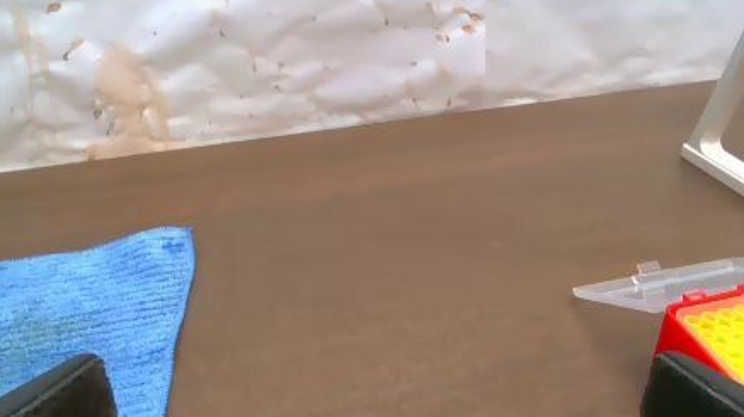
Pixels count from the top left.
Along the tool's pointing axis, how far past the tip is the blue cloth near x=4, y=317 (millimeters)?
204 mm ahead.
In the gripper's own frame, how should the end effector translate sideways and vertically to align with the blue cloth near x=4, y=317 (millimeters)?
Go 257 mm left and 172 mm down.
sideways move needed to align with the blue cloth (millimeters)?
My estimate is 257 mm left.
